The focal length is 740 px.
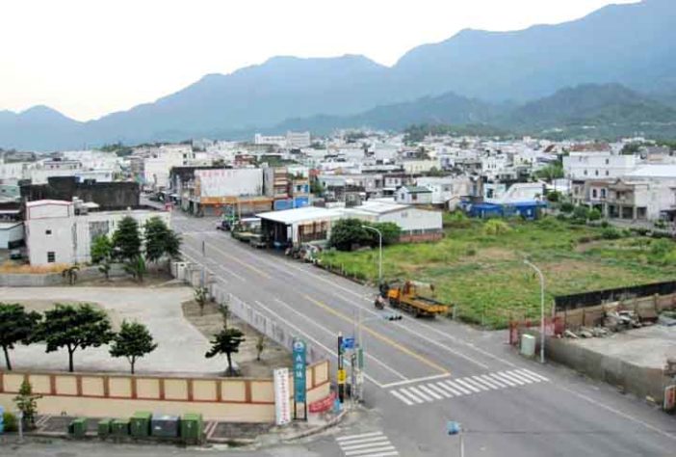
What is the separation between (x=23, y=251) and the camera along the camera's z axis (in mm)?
56312

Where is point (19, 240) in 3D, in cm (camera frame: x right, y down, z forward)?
(-2468, 93, 5731)

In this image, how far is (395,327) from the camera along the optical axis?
114 ft

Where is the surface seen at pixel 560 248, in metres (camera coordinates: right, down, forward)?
(17.89, 1.58, 59.31)

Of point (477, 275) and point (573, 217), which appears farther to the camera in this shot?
point (573, 217)

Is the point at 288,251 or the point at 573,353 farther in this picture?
the point at 288,251

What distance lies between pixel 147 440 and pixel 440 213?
4598 centimetres

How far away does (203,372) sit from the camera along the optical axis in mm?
27547

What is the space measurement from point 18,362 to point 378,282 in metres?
21.4

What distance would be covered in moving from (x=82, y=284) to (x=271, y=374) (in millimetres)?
23319

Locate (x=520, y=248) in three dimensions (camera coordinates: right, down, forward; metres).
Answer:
(14.79, 1.60, 59.91)

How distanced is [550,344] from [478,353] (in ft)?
9.60

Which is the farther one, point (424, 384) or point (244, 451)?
point (424, 384)

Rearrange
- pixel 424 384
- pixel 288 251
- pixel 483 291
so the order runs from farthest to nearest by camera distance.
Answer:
pixel 288 251, pixel 483 291, pixel 424 384

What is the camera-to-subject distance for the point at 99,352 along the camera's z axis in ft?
99.8

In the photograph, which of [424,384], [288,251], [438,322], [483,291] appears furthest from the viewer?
[288,251]

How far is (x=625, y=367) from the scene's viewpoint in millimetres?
25688

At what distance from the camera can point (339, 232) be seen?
2272 inches

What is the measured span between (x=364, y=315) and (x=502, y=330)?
6905 mm

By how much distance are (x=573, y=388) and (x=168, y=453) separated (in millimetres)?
14083

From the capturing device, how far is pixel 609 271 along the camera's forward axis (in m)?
49.2

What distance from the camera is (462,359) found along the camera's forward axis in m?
29.6

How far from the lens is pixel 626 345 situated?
102 feet
